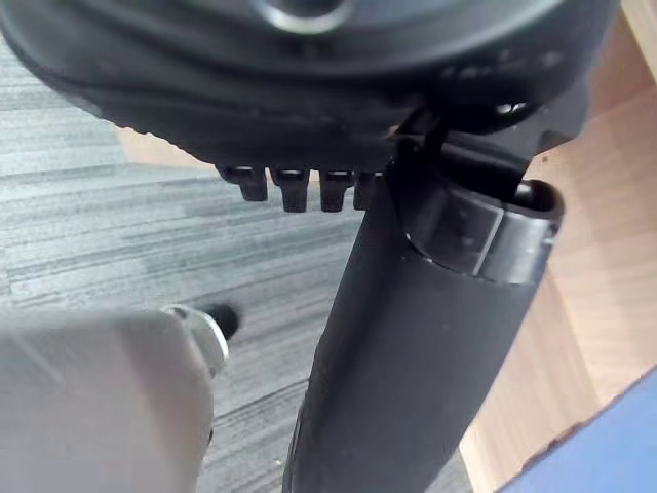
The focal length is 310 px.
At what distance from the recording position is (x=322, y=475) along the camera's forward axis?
2.72 inches

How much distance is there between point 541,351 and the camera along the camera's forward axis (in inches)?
25.62

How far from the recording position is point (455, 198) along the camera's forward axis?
0.04 m

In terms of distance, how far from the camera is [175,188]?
0.51 metres

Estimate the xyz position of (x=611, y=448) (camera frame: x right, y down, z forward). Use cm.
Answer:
(11.8, 8.1, 13.1)

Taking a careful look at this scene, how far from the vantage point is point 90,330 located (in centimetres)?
10.4

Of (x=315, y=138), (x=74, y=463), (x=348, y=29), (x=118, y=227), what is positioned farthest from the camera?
(x=118, y=227)

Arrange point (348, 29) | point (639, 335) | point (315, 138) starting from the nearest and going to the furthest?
point (348, 29)
point (315, 138)
point (639, 335)

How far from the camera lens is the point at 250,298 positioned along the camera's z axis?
521 millimetres

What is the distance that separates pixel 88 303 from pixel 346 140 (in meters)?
0.53

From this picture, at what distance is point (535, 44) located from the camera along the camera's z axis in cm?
3.7

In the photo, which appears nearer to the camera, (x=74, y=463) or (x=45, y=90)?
(x=74, y=463)

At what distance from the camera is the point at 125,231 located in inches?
18.67

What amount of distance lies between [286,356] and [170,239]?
27.0 centimetres

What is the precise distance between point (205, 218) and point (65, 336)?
1.504ft

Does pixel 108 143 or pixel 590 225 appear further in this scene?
pixel 590 225

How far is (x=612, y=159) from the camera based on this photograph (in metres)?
0.56

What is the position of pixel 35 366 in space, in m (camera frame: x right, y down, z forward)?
(-0.088, 0.030, 0.087)

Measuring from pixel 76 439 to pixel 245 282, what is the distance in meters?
0.44

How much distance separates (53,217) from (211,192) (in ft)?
0.72

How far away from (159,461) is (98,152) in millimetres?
546

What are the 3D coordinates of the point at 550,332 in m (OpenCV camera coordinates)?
(0.464, 0.154, 0.673)

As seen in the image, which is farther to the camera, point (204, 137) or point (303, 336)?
point (303, 336)
